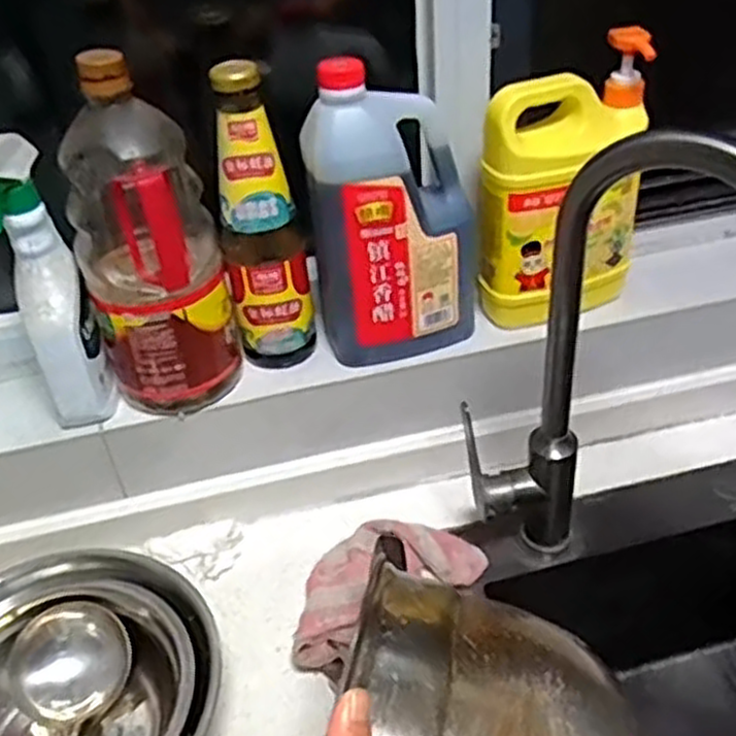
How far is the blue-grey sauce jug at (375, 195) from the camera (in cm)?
69.9
